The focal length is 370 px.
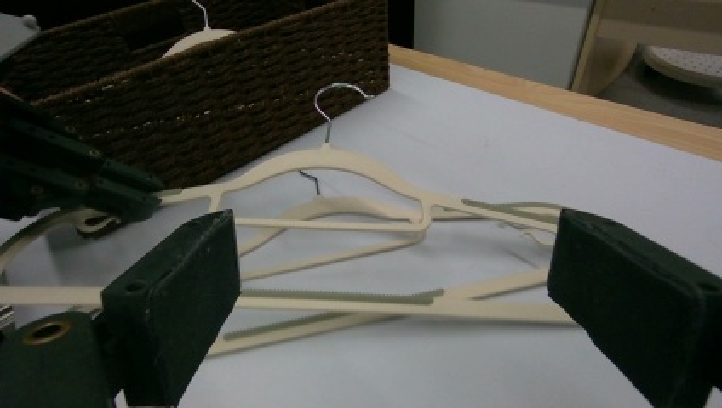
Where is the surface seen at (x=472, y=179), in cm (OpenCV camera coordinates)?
(10.1, -2.2, 33.3)

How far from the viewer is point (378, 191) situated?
0.336 metres

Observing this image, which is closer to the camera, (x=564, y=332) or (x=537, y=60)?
(x=564, y=332)

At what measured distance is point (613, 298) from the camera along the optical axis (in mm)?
78

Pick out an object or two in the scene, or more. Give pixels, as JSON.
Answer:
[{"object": "hangers", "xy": [361, 305]}]

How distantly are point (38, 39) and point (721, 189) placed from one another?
697 mm

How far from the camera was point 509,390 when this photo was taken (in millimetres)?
201

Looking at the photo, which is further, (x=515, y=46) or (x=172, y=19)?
(x=515, y=46)

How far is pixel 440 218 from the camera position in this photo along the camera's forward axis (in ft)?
0.980

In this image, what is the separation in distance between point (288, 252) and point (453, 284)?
129 mm

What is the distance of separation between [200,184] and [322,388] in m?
0.238

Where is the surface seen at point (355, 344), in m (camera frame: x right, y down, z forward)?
(-0.003, 0.088, 0.231)

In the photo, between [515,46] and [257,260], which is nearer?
[257,260]

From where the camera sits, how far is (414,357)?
0.722ft

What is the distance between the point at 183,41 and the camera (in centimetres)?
48.9

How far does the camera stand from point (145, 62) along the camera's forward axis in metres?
0.505

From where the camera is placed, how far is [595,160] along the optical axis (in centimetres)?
33.3

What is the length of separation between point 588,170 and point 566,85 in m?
1.243
